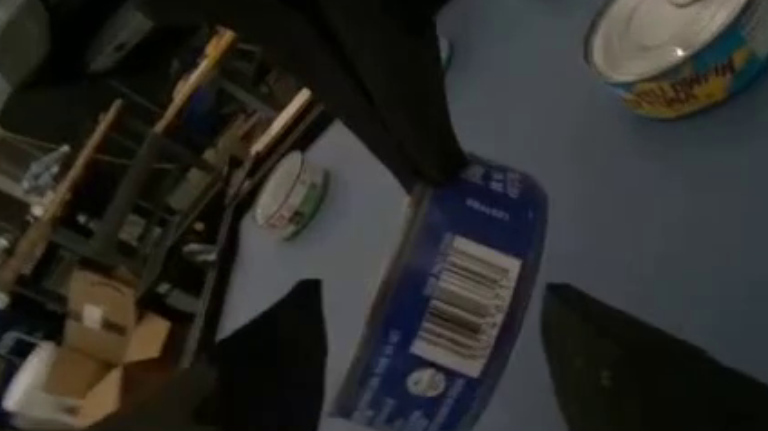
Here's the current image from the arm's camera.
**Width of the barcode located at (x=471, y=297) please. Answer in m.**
0.017 metres

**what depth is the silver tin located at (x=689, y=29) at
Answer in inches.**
9.7 inches

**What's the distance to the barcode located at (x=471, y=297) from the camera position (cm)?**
13.5 centimetres

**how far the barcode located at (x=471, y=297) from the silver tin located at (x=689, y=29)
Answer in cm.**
18.0 centimetres

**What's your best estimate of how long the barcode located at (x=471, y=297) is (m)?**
0.029 metres

